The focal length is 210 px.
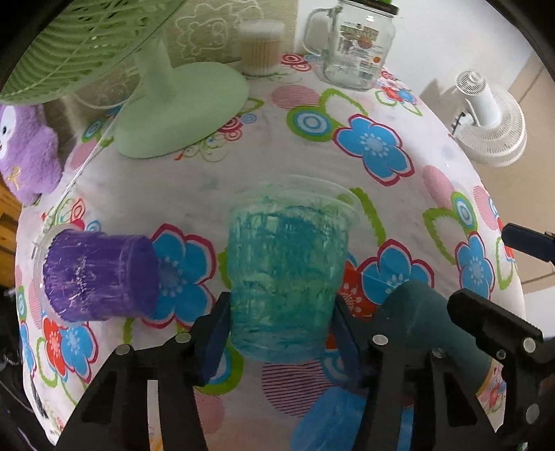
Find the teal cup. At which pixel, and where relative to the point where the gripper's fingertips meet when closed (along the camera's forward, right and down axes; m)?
[288,274], offset (-0.041, 0.004, -0.021)

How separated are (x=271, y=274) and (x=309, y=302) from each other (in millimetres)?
22

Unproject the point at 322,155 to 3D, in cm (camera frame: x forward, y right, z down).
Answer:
(17.6, 3.8, -7.7)

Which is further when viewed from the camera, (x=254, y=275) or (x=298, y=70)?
(x=298, y=70)

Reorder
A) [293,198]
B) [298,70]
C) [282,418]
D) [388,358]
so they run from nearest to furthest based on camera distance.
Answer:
[388,358], [293,198], [282,418], [298,70]

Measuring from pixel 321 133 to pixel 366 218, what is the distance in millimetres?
95

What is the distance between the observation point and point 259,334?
91 mm

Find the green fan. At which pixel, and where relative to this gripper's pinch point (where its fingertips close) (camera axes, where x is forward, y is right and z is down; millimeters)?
(180, 111), offset (37, -98, -165)

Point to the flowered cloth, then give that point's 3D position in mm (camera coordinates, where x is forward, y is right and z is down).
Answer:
(243, 167), at (169, -30, -62)

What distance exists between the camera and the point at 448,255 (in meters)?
0.153

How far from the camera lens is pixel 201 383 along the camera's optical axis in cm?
6.3

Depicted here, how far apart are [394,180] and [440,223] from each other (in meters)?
0.063

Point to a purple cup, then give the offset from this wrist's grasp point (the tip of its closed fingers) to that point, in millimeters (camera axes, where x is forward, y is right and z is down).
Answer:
(99, 276), offset (-43, -101, -15)

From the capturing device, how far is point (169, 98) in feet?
0.545

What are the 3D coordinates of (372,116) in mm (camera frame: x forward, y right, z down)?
(200, 109, -146)

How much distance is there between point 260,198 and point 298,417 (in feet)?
0.483

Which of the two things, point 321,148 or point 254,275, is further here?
point 321,148

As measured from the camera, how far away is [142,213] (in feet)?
0.504

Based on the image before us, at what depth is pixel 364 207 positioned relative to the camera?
0.163 meters

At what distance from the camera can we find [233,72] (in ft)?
0.637

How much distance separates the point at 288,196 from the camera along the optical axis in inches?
3.57
